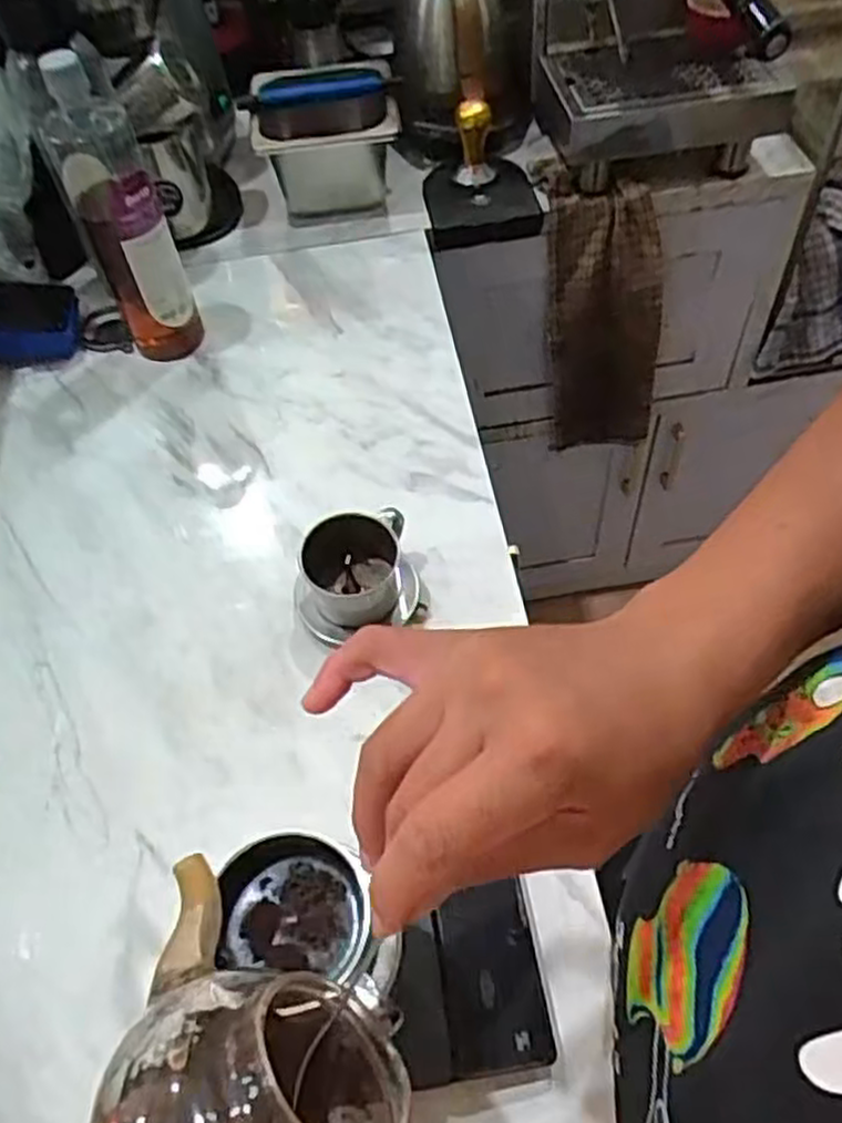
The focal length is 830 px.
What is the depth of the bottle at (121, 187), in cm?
74.7
